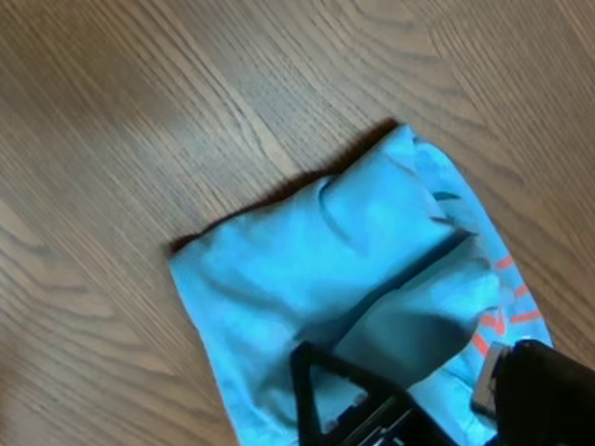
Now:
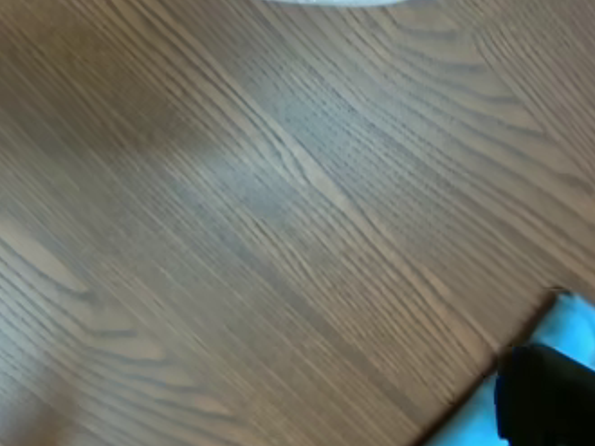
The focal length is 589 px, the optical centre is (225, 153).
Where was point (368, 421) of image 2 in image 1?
hidden
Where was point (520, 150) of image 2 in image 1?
[462, 140]
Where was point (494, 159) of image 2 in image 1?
[439, 147]
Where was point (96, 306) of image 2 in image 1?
[49, 260]
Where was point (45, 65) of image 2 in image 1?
[16, 18]
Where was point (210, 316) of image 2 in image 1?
[160, 278]
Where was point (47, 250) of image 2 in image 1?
[4, 202]
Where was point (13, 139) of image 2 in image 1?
out of view
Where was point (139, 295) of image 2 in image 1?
[93, 252]
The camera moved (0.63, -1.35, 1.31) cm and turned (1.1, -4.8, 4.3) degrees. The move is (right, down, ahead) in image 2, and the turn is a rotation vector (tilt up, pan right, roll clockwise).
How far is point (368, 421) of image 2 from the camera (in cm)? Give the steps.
In image 1: hidden, so can't triangulate
Depth by eye ≈ 41.0 cm
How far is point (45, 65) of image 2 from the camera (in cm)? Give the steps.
In image 1: (16, 18)
Lens distortion: small
Corrected for the turn = (16, 18) rotated by (-1.1, 4.8, -4.3) degrees = (62, 47)
Disparity in y = 47 - 65 = -18 px
Pixels from centre = 47 - 153 = -106 px
Depth = (focal length × move down - pixels from centre × move ahead) / disparity = (589 × (-1.35) - (-106) × 1.31) / (-18) = (-795.15 - (-138.86)) / (-18) = -656.29 / (-18) = 36.5 cm
